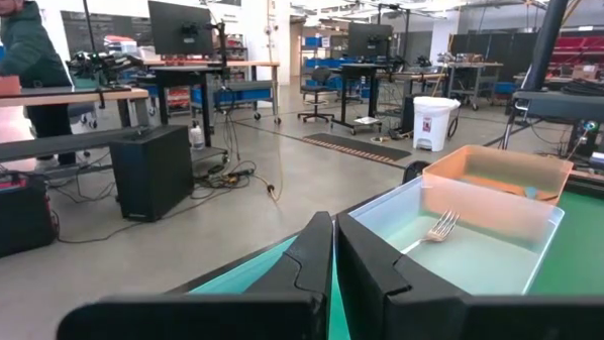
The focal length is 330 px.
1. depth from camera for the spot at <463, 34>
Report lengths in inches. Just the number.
203.3
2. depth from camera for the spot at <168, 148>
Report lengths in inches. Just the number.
90.2
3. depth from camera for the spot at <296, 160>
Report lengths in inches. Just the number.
137.2
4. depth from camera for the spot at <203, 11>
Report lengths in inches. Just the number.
117.9
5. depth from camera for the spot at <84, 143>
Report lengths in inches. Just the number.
79.0
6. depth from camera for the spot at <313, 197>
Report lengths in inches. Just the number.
103.8
